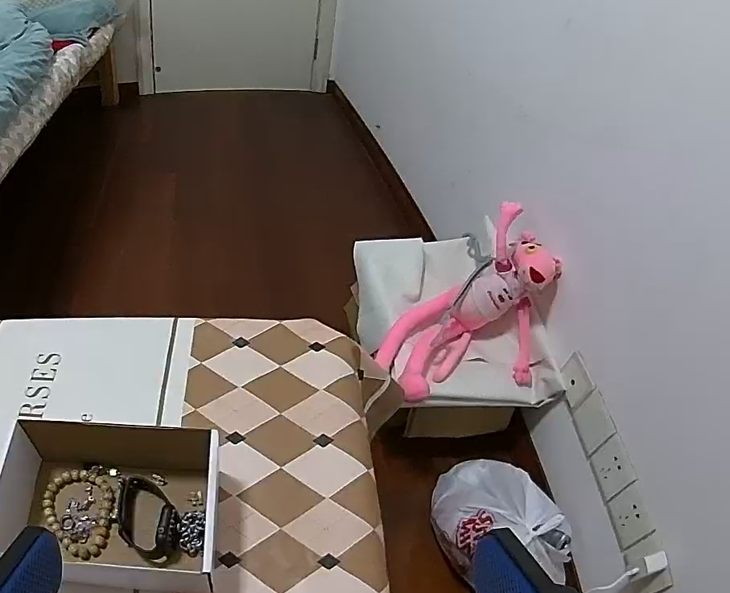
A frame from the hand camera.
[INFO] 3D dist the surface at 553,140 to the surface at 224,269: 34.8 inches
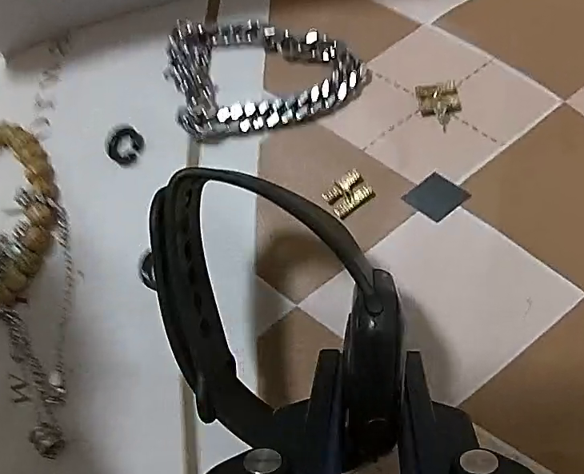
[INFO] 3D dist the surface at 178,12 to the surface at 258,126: 2.6 inches
